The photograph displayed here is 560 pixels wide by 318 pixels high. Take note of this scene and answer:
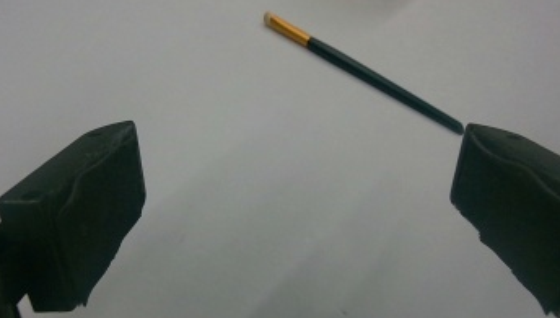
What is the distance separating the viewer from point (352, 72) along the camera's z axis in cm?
21.3

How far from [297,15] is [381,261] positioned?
0.593ft

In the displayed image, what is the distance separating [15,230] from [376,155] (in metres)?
0.150

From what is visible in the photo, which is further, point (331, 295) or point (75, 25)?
point (75, 25)

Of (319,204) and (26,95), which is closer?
(319,204)

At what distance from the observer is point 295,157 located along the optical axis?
0.576ft

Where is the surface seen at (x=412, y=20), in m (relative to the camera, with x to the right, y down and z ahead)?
(0.092, -0.096, 0.245)

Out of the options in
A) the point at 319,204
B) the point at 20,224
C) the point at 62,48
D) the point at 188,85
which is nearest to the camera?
the point at 20,224

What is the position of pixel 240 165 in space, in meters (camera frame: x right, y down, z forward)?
(-0.019, 0.003, 0.172)

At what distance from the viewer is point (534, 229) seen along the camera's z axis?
0.234 feet

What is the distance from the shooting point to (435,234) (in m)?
0.151

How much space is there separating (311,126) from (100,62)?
0.142m

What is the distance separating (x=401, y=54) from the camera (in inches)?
8.80

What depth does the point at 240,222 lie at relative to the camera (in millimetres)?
154

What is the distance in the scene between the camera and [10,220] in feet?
0.195

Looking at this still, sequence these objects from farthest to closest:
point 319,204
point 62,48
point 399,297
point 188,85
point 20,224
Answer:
point 62,48, point 188,85, point 319,204, point 399,297, point 20,224

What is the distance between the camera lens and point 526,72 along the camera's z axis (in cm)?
21.2

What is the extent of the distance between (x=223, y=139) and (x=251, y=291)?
0.078 metres

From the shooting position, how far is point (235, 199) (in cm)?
16.1

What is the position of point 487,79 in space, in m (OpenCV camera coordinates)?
(0.123, -0.047, 0.209)

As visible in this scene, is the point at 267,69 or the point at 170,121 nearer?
the point at 170,121

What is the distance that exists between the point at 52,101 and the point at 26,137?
0.090 feet

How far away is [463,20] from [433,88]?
0.080m
